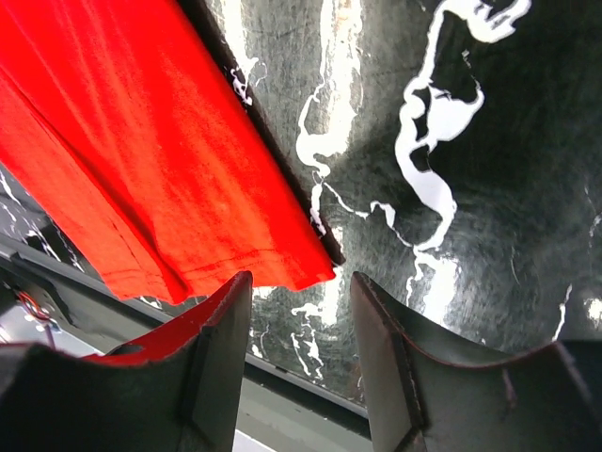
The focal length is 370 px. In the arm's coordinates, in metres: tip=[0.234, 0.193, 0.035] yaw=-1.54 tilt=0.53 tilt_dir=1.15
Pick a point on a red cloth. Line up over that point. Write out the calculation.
Red cloth: at (128, 136)
Going straight down, the gripper lands at: (329, 239)
Offset right in the picture ≈ -0.102 m
Offset up in the picture ≈ 0.036 m
Picture right, in the arm's axes = (cos(yaw), sin(yaw)) = (cos(-1.54), sin(-1.54)) = (0.031, -1.000)
Picture up, in the arm's axes = (-sin(yaw), cos(yaw)) = (1.000, 0.031)
Move = offset right · picture right + offset up · picture up = -0.102 · (0.031, -1.000) + 0.036 · (1.000, 0.031) = (0.033, 0.103) m
Target = tip + move = (0.234, 0.193) + (0.033, 0.103) = (0.267, 0.296) m
Distance to move = √(0.033² + 0.103²) = 0.108 m
Lined up already (within 0.02 m)? 0.108 ≥ 0.02, so no
